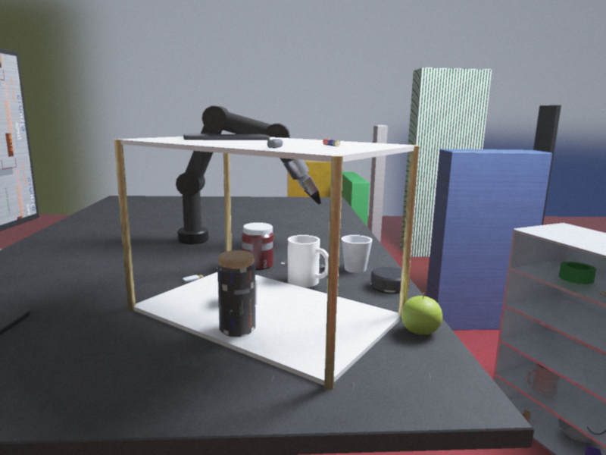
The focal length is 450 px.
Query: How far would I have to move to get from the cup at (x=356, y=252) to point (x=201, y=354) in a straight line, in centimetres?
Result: Approximately 48.5 cm
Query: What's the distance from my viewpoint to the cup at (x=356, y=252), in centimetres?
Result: Approximately 107.7 cm
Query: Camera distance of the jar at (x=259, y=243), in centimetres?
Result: Approximately 107.9 cm
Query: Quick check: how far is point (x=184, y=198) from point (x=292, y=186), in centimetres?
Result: Approximately 280.4 cm
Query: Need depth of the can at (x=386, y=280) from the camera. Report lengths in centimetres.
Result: Approximately 96.3 cm
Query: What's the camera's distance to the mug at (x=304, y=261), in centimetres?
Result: Approximately 98.4 cm
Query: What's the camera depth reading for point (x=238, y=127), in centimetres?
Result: Approximately 122.2 cm
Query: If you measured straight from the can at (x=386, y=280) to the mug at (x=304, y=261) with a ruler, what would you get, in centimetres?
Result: Approximately 18.0 cm
